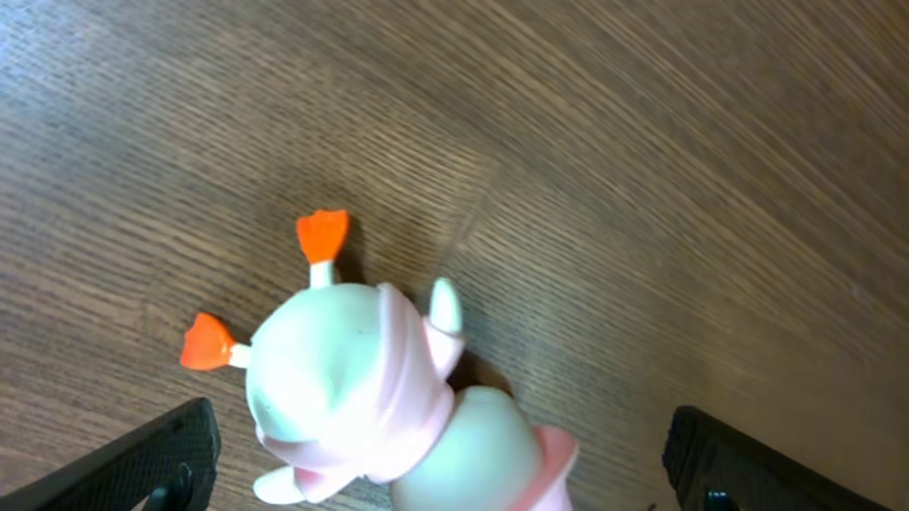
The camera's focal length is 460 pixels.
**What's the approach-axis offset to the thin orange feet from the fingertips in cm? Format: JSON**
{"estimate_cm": 5.6}

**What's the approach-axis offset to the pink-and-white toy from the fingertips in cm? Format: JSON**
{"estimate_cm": 1.5}

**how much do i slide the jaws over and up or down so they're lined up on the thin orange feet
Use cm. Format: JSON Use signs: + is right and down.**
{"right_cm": -3.8, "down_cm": -1.9}

